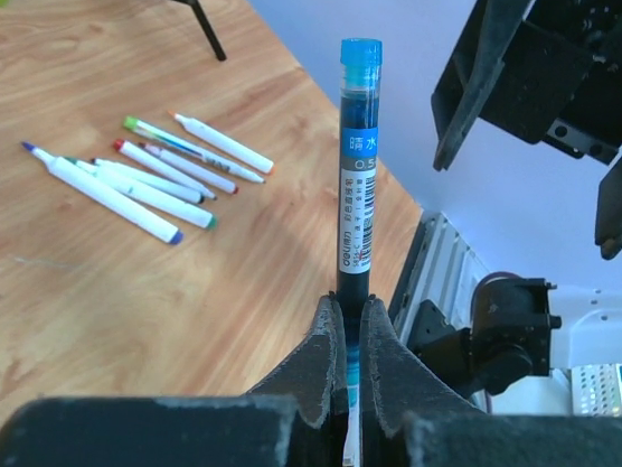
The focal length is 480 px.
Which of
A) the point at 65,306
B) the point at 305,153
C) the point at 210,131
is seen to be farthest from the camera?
the point at 305,153

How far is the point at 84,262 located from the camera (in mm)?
312

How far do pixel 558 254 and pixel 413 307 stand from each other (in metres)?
0.304

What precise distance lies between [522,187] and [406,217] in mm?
187

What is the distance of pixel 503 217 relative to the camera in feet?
2.330

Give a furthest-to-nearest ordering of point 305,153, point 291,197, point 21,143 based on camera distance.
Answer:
point 305,153
point 291,197
point 21,143

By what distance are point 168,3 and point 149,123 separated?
0.606 ft

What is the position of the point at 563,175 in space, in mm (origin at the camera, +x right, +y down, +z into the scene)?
(353, -82, 646)

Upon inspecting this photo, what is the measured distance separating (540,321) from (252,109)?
0.351 meters

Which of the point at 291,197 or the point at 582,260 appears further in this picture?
the point at 582,260

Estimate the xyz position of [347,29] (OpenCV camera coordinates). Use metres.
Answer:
(0.050, -0.271, 0.650)

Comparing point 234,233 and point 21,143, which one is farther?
point 234,233

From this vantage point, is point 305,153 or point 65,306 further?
point 305,153

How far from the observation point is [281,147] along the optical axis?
52.3 cm

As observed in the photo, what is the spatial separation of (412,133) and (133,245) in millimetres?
457

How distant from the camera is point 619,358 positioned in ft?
1.240

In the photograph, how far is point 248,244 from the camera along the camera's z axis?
1.371 ft

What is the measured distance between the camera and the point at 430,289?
60.2 cm

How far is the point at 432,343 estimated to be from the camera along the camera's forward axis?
0.478 m

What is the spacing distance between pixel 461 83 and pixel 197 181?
0.252 metres

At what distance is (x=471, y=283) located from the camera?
0.688 meters

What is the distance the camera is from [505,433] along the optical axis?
3.2cm

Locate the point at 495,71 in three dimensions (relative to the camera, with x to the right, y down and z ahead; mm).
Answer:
(73, -64, 187)
